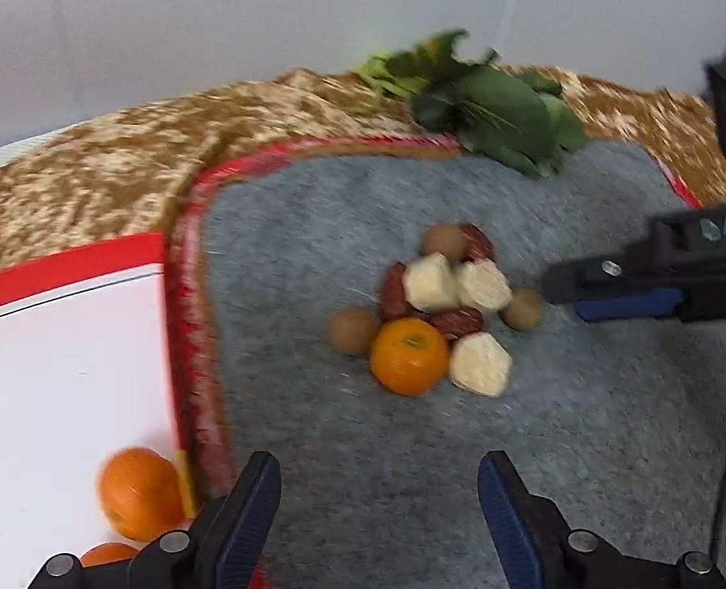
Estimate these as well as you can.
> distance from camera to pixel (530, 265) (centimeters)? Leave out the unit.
23.7
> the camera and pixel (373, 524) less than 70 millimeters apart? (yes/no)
no
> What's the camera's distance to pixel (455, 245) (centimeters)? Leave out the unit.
21.5
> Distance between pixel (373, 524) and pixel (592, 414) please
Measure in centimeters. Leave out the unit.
11.7
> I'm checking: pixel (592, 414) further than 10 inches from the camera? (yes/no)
no
